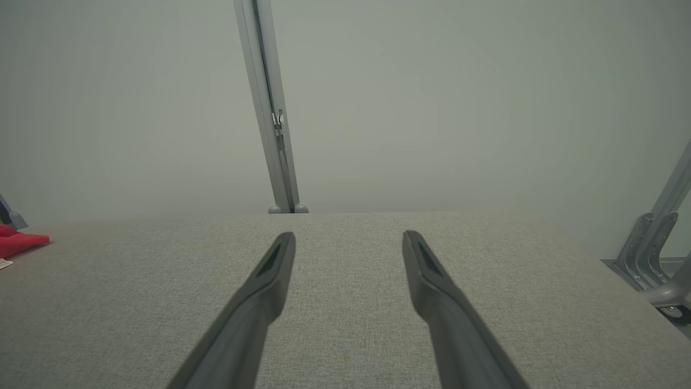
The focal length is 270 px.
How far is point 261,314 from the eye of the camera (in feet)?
0.241

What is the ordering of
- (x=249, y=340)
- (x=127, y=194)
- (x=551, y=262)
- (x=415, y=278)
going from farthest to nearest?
(x=127, y=194)
(x=551, y=262)
(x=415, y=278)
(x=249, y=340)

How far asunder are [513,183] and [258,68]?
2.270ft

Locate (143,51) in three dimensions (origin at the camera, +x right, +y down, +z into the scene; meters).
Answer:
(-0.470, -0.389, 0.605)

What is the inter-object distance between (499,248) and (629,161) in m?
0.584

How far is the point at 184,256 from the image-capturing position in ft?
1.199

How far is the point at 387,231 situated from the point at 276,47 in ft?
1.617

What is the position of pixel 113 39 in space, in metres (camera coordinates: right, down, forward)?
(-0.540, -0.417, 0.596)

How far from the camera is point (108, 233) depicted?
44.9 cm

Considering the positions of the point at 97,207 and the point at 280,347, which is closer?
the point at 280,347

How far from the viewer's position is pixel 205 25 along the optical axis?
0.570 meters

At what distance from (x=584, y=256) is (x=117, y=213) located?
3.862ft

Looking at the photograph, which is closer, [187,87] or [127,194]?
[187,87]

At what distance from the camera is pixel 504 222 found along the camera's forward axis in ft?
1.408

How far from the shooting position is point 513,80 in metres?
0.573

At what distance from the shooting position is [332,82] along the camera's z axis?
61.7 cm

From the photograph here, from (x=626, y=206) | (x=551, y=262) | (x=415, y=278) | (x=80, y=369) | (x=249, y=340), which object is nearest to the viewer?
(x=249, y=340)

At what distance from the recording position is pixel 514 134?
627 mm

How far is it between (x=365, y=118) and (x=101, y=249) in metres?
0.569

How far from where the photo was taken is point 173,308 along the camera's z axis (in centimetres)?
28.1

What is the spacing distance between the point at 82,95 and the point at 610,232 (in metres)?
1.483

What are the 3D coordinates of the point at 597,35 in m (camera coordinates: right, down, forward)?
(0.520, -0.374, 0.511)
